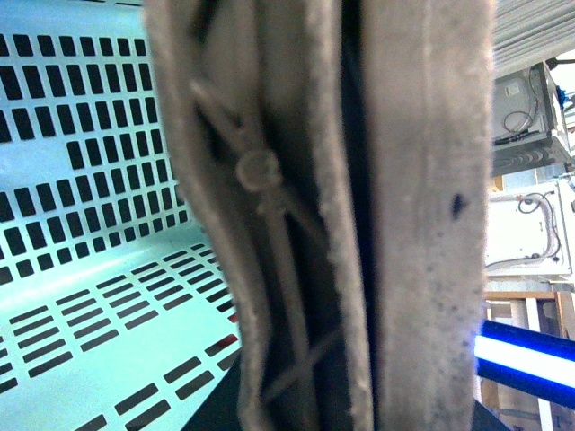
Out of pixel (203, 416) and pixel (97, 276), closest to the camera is pixel (203, 416).
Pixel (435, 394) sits six centimetres from the camera.
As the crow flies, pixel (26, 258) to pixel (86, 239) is two centimetres.
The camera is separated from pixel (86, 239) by fifteen centimetres.
